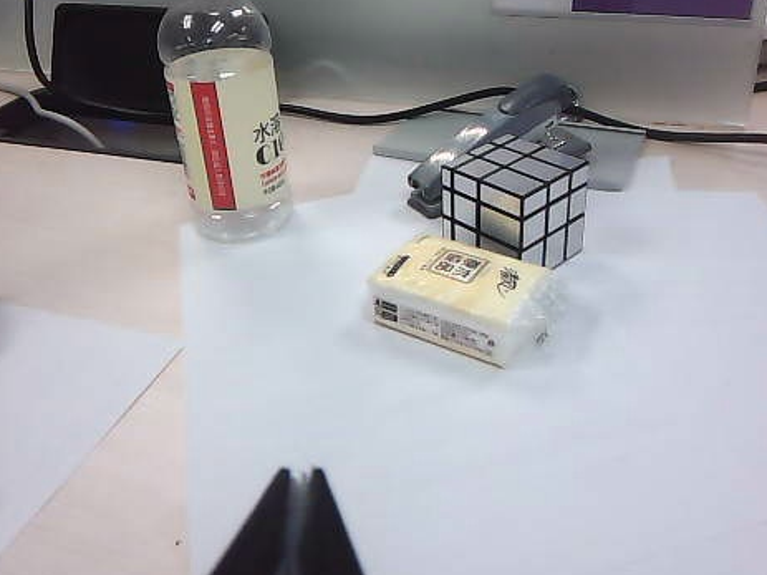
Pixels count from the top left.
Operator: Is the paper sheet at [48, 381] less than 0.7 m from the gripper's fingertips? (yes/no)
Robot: yes
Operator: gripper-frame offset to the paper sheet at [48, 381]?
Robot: left by 0.151 m; down by 0.192 m; forward by 0.198 m
